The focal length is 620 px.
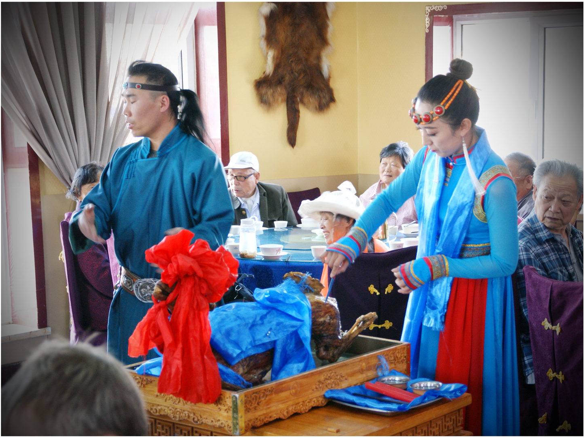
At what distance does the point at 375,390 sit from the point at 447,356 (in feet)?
1.15

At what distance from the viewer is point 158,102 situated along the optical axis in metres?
2.05

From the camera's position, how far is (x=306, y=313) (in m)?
1.65

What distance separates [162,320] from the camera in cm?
146

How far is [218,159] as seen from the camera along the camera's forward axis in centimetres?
208

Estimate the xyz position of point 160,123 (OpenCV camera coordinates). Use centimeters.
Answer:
(-44, -32, 207)

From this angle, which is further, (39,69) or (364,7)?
(364,7)

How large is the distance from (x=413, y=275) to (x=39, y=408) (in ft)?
3.90

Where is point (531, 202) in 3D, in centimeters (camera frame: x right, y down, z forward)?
(128, -9, 329)

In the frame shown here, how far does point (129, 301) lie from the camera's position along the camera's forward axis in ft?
6.76

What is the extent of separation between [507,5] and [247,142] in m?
2.44

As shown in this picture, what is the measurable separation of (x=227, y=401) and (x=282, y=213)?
10.4ft

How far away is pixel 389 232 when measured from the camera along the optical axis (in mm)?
3666

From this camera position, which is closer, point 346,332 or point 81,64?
point 346,332

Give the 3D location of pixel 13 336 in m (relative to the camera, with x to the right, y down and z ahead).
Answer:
(-1.50, 0.63, 3.34)

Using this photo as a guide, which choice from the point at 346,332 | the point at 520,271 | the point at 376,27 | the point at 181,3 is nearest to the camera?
the point at 346,332

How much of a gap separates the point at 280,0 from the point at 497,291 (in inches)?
167

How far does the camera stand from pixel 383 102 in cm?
591

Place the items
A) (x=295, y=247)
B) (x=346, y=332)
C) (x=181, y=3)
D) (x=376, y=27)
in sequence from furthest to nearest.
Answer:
1. (x=376, y=27)
2. (x=181, y=3)
3. (x=295, y=247)
4. (x=346, y=332)

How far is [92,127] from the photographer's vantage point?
4008 mm

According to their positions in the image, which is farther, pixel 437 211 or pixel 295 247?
pixel 295 247

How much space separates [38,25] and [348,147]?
3.27 meters

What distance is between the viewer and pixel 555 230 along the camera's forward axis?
240cm
